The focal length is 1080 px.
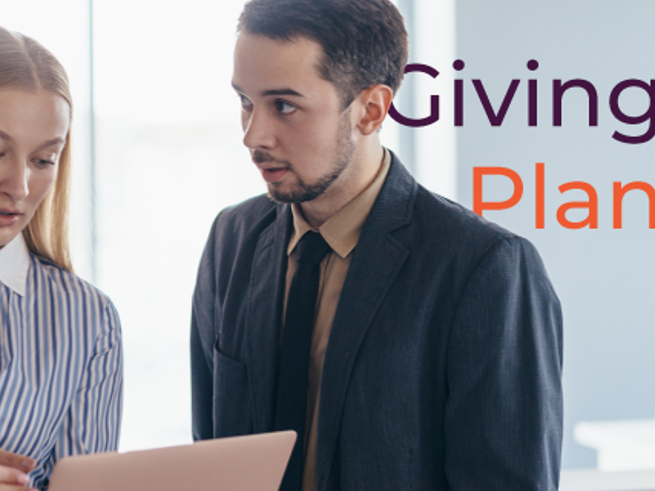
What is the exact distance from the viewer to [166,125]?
4026 mm

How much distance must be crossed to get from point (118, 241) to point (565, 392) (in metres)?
1.73

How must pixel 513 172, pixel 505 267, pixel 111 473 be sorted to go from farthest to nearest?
pixel 513 172
pixel 505 267
pixel 111 473

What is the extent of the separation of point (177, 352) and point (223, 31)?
1.22m

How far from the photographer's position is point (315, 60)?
1434 millimetres

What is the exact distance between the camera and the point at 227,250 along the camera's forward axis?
5.56 feet

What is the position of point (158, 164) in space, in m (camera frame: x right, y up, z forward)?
(-0.63, 0.30, 4.05)

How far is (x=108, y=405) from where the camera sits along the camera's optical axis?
1.48m

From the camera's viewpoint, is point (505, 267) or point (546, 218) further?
point (546, 218)

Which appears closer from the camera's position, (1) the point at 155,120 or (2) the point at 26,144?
(2) the point at 26,144

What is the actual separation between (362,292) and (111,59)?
271 cm

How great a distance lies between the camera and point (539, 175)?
12.5ft

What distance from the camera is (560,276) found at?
12.7ft

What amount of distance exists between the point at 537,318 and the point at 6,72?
29.7 inches

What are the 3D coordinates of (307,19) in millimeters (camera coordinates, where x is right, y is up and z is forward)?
(-26, 300, 1436)

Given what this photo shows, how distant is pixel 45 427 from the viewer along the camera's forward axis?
142cm

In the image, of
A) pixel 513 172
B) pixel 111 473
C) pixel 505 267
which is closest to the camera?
pixel 111 473

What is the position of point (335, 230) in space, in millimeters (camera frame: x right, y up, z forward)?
(11, 20, 1519)

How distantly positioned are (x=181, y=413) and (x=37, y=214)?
8.81 ft

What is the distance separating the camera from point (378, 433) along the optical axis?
4.62 feet

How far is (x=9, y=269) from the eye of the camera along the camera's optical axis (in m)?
1.45

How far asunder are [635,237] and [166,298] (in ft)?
5.75

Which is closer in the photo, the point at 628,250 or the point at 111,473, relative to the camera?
the point at 111,473
